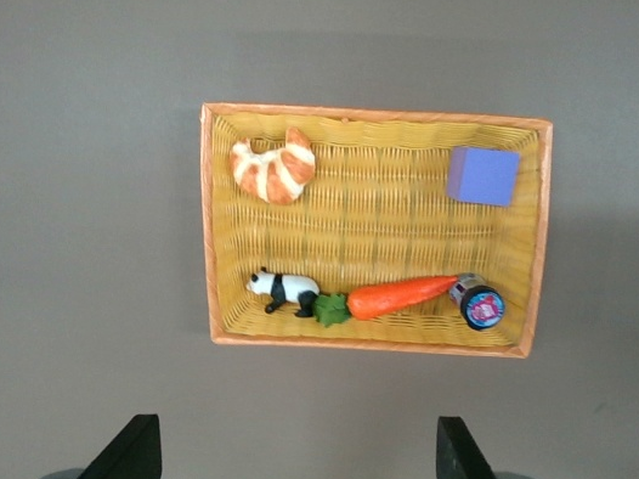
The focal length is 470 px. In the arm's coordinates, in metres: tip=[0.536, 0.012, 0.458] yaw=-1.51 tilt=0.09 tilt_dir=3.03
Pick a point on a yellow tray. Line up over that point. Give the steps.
Yellow tray: at (215, 224)
Where the gripper would land: (325, 253)
Offset right in the image ≈ -0.130 m
Offset up in the image ≈ 0.045 m
Image right, in the arm's axes = (cos(yaw), sin(yaw)) = (cos(-1.51), sin(-1.51)) = (0.061, -0.998)
Image up, in the arm's axes = (-sin(yaw), cos(yaw)) = (0.998, 0.061)
Move = offset right × image right + offset up × image up = -0.130 × (0.061, -0.998) + 0.045 × (0.998, 0.061) = (0.037, 0.132) m
Target = tip + move = (0.536, 0.012) + (0.037, 0.132) = (0.573, 0.144) m
Length of the move = √(0.037² + 0.132²) = 0.137 m
Lined up to begin with (within 0.02 m)? 0.137 ≥ 0.02, so no
